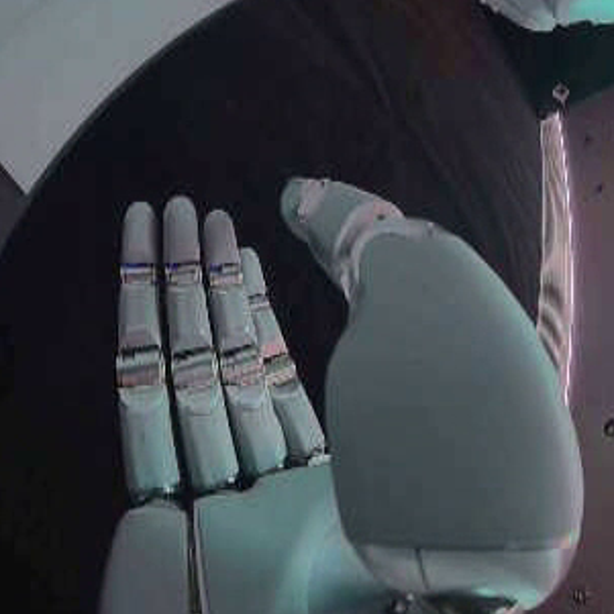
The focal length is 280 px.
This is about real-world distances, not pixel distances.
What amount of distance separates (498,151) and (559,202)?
2.425ft

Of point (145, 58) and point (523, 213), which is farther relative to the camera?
point (523, 213)

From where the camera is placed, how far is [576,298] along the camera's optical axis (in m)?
1.046

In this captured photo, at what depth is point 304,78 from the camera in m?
0.602

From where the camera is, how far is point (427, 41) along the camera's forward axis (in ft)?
3.106

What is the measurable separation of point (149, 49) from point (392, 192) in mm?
661

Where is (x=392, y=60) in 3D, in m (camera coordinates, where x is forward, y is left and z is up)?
(0.789, -0.288, 0.702)

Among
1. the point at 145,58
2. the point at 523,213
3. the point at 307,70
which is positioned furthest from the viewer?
the point at 523,213

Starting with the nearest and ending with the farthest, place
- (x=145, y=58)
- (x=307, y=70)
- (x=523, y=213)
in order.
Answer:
(x=145, y=58) < (x=307, y=70) < (x=523, y=213)

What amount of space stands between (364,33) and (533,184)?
1.451m

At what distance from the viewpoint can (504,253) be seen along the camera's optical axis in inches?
41.16

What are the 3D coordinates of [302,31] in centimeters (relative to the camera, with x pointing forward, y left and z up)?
(61.2, 2.5, 60.5)

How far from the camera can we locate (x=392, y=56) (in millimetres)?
793

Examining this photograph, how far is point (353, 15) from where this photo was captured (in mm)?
723

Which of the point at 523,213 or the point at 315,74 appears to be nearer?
the point at 315,74

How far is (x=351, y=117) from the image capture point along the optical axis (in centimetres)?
66.7

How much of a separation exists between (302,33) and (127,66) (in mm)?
631

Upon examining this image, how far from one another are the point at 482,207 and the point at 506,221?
0.256 m

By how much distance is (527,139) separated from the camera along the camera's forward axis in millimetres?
1425

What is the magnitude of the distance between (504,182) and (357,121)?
0.991 meters

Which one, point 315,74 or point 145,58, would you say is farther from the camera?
point 315,74

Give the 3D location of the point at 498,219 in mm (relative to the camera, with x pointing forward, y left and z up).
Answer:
(1047, -878, 327)

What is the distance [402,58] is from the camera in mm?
824
